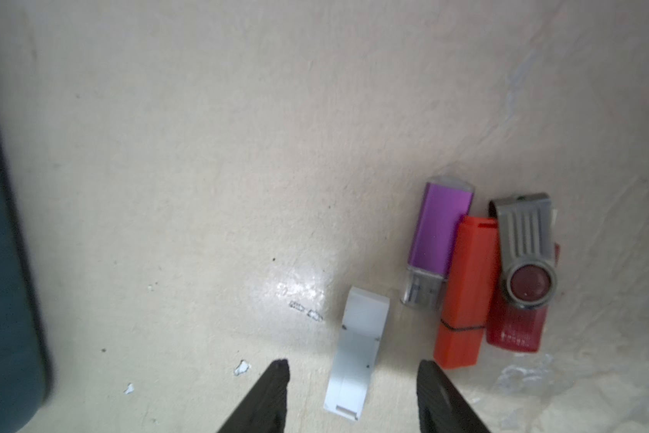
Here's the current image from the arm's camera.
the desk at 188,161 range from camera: 0.123 metres
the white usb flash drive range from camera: 0.116 metres
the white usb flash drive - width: 0.018 metres
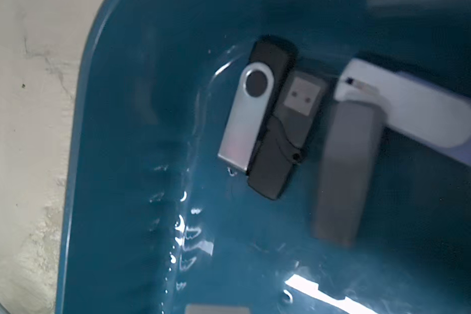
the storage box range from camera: 0.152 metres
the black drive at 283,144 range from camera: 0.149 metres
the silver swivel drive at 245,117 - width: 0.018 metres
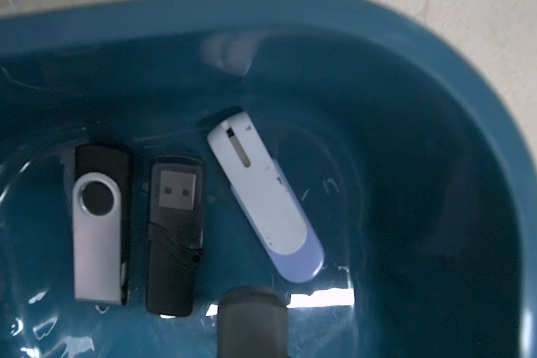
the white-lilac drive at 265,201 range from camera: 0.111 metres
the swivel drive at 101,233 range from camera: 0.113 metres
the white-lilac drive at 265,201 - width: 0.017 metres
